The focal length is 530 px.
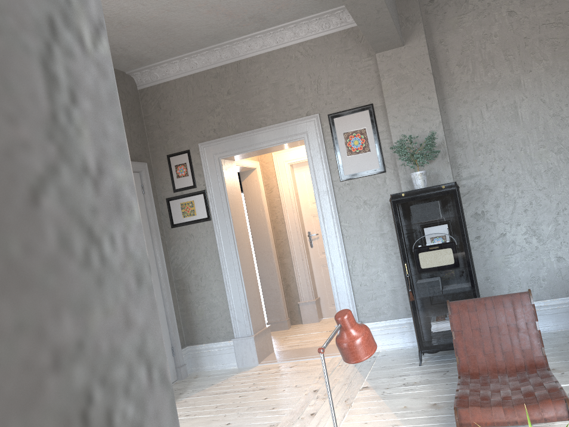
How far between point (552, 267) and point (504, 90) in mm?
1643

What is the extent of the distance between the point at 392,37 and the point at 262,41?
58.3 inches

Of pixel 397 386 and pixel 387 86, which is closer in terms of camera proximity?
pixel 397 386

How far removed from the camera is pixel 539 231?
4.61 m

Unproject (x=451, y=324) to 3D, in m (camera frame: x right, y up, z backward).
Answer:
(1.03, -0.69, -3.21)

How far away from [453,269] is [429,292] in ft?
0.90

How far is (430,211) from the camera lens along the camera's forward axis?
432 cm

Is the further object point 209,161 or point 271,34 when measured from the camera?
point 209,161

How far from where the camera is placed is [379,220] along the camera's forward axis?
508 cm

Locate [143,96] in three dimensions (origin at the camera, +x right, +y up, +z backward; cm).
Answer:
(-154, 128, -588)

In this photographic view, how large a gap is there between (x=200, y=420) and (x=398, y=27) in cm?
363

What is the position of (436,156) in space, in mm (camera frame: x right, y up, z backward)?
(1319, 495, -4528)

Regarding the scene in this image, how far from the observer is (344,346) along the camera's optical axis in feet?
4.27

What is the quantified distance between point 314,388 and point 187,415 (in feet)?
3.44

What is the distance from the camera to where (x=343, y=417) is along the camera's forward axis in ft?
11.9

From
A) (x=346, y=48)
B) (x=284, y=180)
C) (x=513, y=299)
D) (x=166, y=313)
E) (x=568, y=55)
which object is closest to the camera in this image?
(x=513, y=299)

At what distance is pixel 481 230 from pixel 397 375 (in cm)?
155

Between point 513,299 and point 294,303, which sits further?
point 294,303

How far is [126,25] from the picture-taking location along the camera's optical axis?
4.58m

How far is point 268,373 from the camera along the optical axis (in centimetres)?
511

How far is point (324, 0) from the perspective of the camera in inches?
187

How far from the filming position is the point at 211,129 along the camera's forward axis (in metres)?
5.63

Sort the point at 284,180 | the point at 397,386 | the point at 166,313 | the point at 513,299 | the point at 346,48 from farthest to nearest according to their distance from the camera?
the point at 284,180 → the point at 166,313 → the point at 346,48 → the point at 397,386 → the point at 513,299
